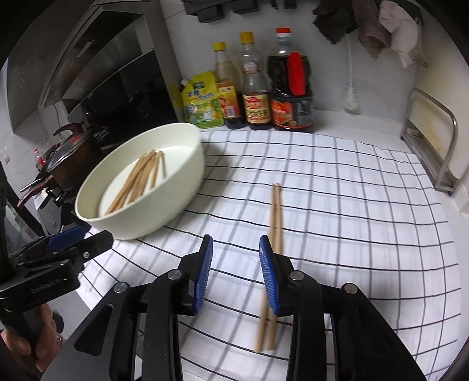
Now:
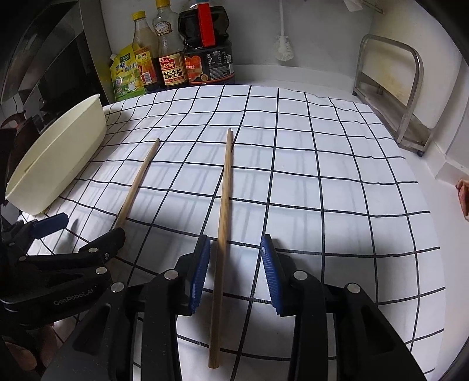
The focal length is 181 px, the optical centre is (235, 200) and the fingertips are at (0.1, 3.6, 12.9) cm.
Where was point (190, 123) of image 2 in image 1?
[297, 171]
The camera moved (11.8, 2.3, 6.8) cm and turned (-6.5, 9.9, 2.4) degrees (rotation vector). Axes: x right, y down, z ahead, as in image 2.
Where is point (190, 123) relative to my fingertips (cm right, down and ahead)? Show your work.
Match in image 1: (297, 171)
Lens distortion: too large to triangulate
Estimated depth ≈ 24.2 cm
Right of the camera ≈ -6.5 cm
Down from the camera ≈ -11.2 cm
From the fingertips = (right, down, depth) - fingertips = (-6.5, -11.2, 24.2) - (0.1, 3.6, 12.9) = (-6.6, -14.8, 11.3) cm
Between the fingers? no
